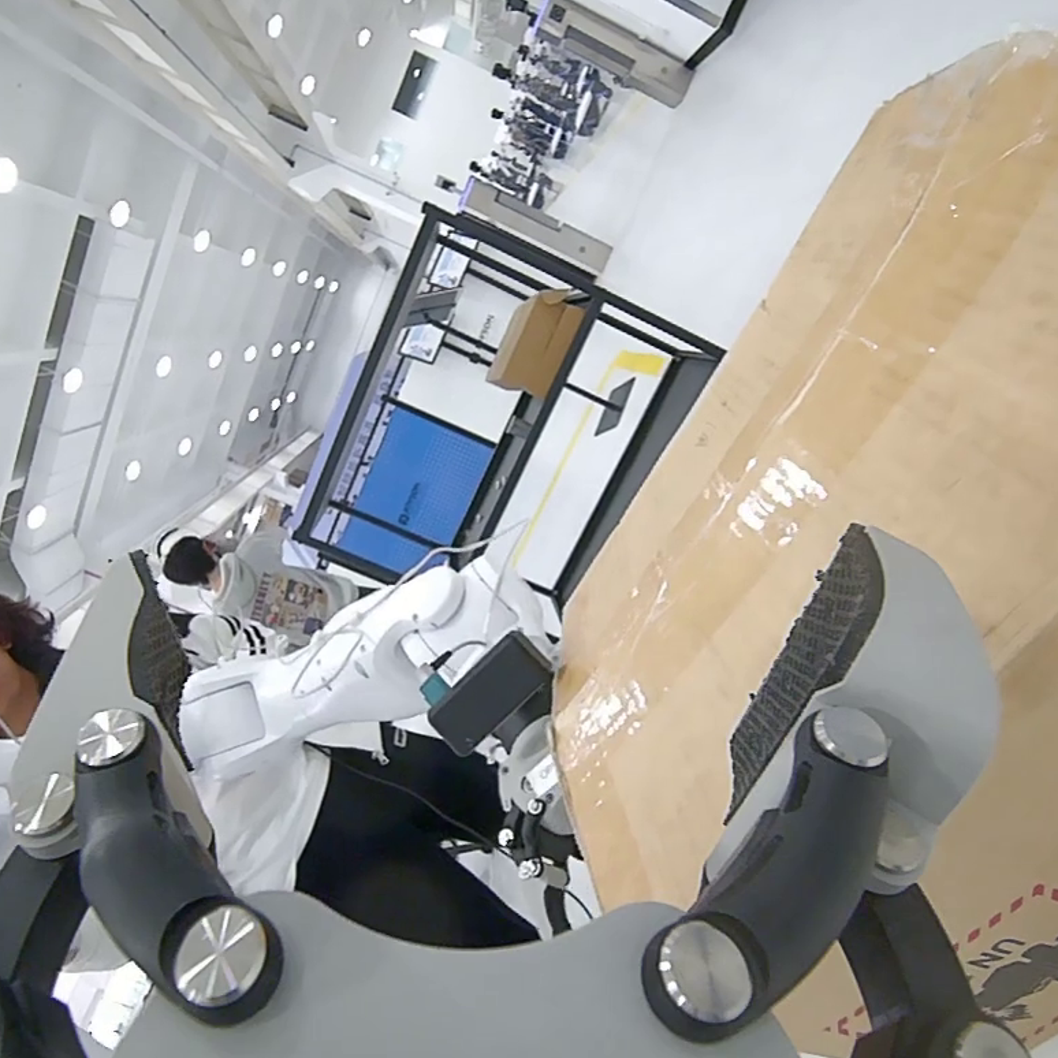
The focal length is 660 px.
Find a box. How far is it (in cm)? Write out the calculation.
Pixel: (539, 338)
Edge pixels: (513, 390), (560, 289)
Apparent size = √((560 − 513)² + (390 − 289)²) = 111 px
Real size ≈ 23.5 cm
Depth = focal length × real size ÷ apparent size = 660 × 23.5 ÷ 111 = 139.7 cm
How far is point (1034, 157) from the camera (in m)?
0.172
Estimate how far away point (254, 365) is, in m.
6.193
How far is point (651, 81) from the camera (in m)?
3.883
